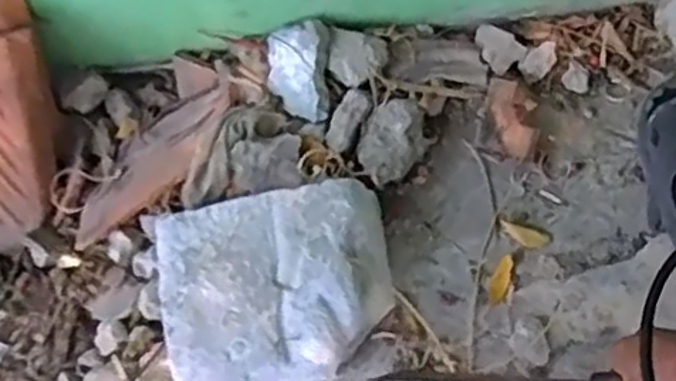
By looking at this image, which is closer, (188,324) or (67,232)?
(188,324)

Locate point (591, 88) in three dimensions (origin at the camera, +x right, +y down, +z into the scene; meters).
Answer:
(0.307, -0.123, 1.014)

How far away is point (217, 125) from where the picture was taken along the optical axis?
1.02m

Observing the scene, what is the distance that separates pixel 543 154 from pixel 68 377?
1.919 feet

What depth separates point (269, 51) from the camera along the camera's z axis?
105.9 cm

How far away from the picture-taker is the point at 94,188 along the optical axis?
1.11m

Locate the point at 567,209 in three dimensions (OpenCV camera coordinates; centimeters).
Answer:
(26.3, 2.3, 97.2)

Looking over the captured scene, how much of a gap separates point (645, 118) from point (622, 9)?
0.536 feet

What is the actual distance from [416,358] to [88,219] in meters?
0.42

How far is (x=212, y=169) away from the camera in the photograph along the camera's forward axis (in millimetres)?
1018

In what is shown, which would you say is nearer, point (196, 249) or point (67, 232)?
point (196, 249)

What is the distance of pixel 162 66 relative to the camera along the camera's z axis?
3.719ft

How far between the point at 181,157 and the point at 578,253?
0.47 m

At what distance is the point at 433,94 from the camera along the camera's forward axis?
1.02 m

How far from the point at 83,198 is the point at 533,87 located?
1.823ft

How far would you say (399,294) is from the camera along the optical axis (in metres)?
0.97

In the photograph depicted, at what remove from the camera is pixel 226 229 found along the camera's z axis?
0.97m

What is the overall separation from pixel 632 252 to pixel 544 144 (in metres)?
0.16

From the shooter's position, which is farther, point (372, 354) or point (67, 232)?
point (67, 232)

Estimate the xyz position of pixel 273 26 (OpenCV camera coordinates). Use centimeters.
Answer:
(-7.3, -19.4, 103.9)

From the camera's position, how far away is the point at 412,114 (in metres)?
1.00
